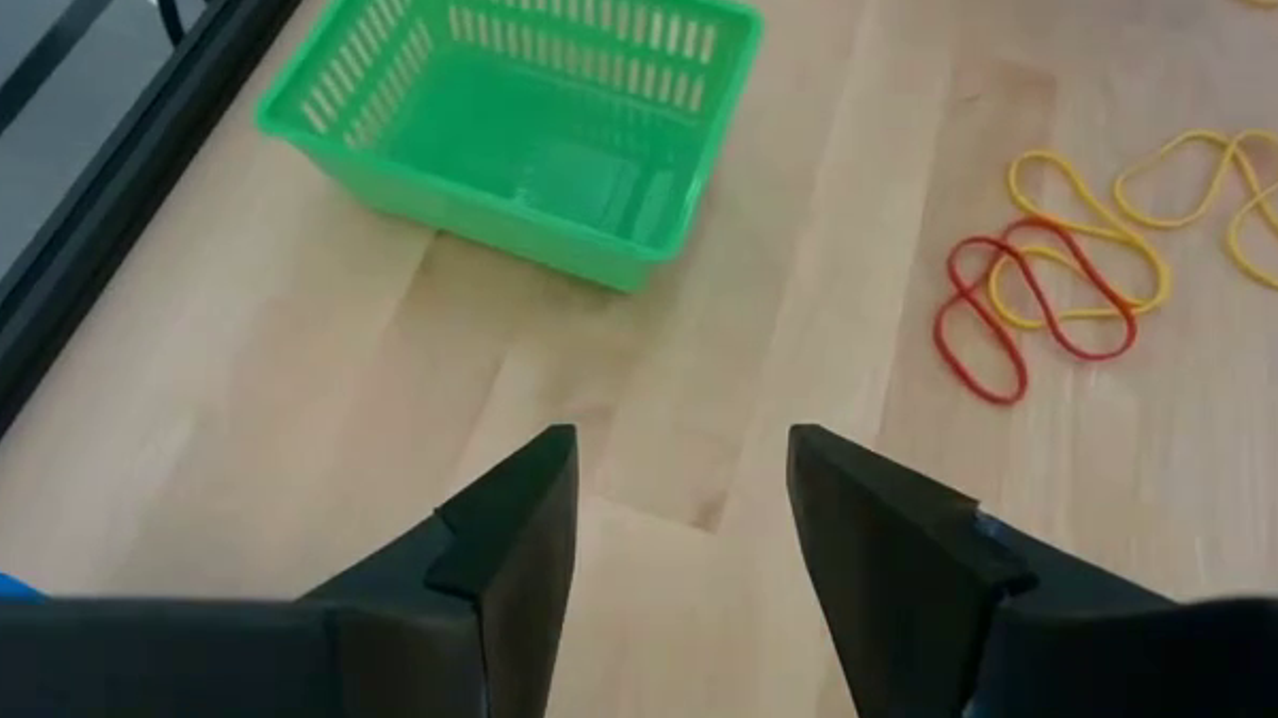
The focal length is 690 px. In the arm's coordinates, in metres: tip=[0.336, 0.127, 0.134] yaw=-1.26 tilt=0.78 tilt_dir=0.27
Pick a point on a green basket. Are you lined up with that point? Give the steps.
Green basket: pixel (503, 92)
Spot straight below the gripper: (640, 573)
Gap right in the picture: about -0.058 m
Gap up in the picture: about 0.200 m
Picture right, in the arm's axes = (cos(yaw), sin(yaw)) = (cos(-1.26), sin(-1.26)) = (0.306, -0.952)
Picture up, in the arm's axes = (-sin(yaw), cos(yaw)) = (0.952, 0.306)
Move = gap right * picture right + gap up * picture up = -0.058 * (0.306, -0.952) + 0.200 * (0.952, 0.306) = (0.173, 0.116) m
Goal = tip + move = (0.336, 0.127) + (0.173, 0.116) = (0.509, 0.243) m
Distance to move = sqrt(0.173^2 + 0.116^2) = 0.208 m
Lined up (within 0.02 m)? 0.208 >= 0.02, so no
